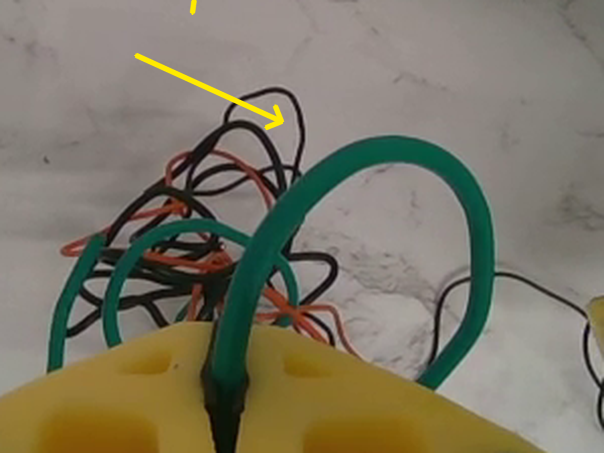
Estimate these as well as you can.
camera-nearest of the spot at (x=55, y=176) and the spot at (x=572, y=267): The spot at (x=55, y=176)
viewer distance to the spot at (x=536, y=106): 0.353 meters
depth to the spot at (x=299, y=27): 0.321 meters
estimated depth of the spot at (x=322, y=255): 0.309 meters
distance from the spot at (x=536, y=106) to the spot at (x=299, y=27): 0.112 meters
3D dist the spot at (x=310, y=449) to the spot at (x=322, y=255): 0.235 meters
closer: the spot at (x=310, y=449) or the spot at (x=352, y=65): The spot at (x=310, y=449)
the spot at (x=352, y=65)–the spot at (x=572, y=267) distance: 0.125 meters
